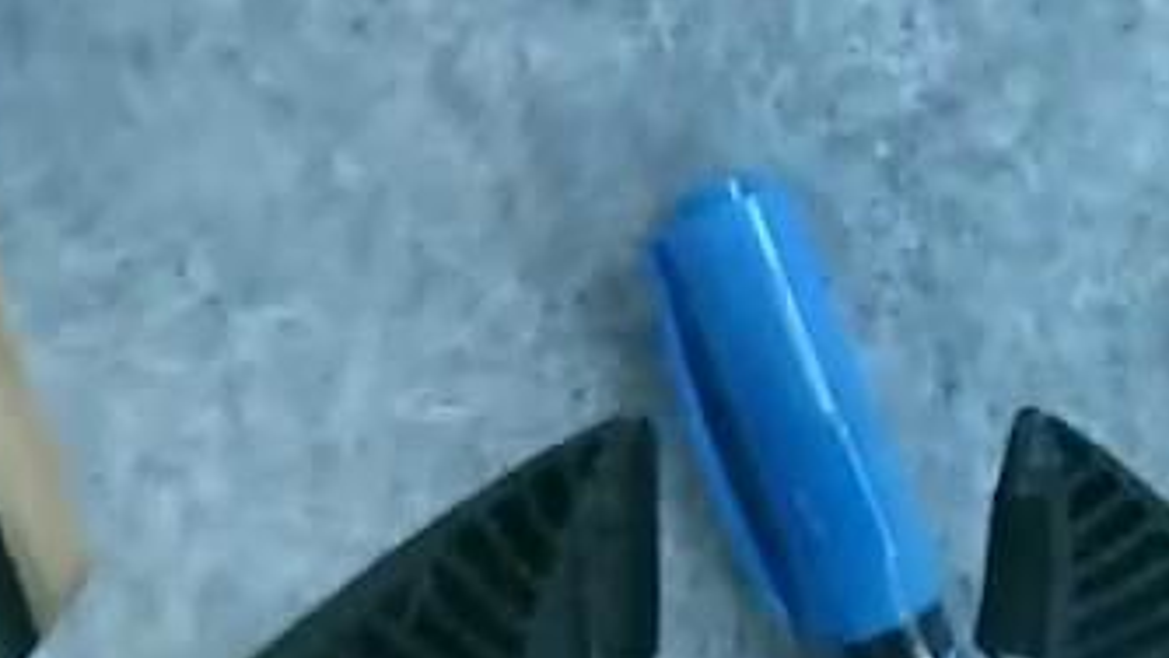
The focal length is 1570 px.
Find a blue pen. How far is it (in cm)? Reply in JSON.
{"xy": [789, 442], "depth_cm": 14.8}
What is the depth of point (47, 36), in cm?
15.7
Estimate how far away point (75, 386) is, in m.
0.15
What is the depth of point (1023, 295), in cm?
16.0
